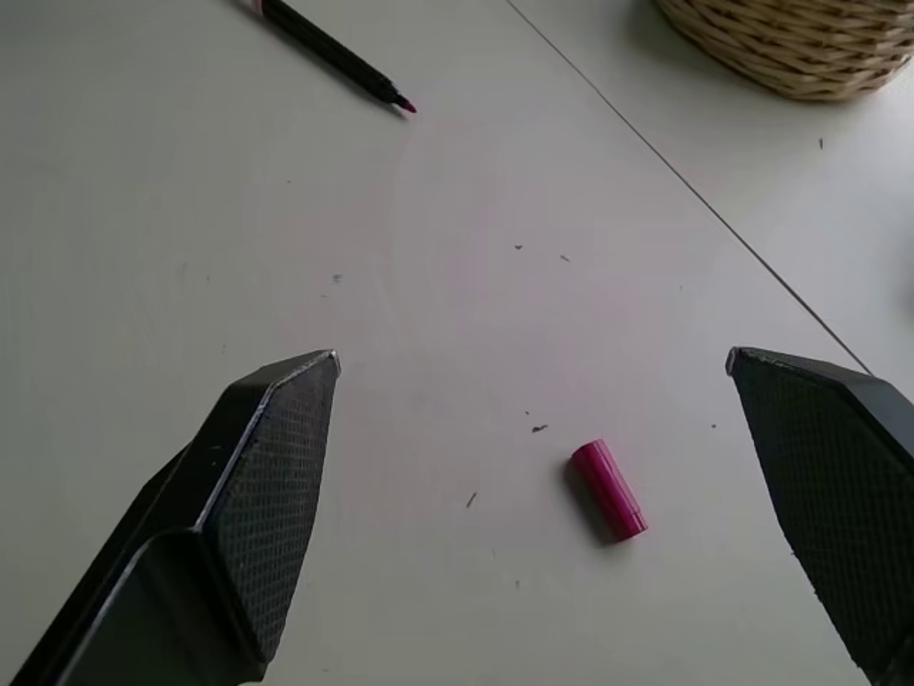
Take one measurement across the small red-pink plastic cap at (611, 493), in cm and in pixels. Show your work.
Actual size ≈ 3.3 cm
Opposite edges: (585, 446), (633, 534)
Size in pixels = √((633 - 585)² + (534 - 446)²) = 100 px
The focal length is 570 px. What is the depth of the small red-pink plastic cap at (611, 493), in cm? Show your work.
Distance = focal length · actual size / size in pixels = 570 · 3.3 / 100 = 18.8 cm
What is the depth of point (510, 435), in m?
0.20
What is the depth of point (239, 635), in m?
0.06
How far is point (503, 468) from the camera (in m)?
0.20
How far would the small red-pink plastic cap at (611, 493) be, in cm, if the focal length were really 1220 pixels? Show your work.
Distance = focal length · actual size / size in pixels = 1220 · 3.3 / 100 = 40.3 cm
